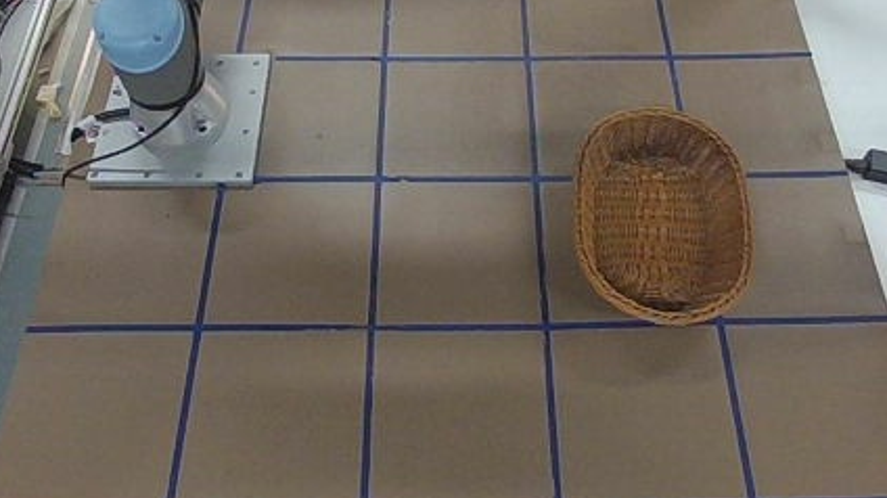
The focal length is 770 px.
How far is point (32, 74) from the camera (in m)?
2.163
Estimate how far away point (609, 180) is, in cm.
115.9
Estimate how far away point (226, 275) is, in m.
1.108
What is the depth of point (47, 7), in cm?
226.0
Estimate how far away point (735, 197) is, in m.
1.094
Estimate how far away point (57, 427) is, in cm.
99.9
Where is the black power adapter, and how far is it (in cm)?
(875, 164), 126.3 cm
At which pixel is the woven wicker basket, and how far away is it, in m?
(664, 216), 1.126 m
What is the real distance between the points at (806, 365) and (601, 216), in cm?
33.7
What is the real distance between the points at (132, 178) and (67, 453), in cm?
40.6
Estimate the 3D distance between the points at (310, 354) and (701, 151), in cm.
63.7
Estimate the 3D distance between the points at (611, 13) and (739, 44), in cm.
22.1
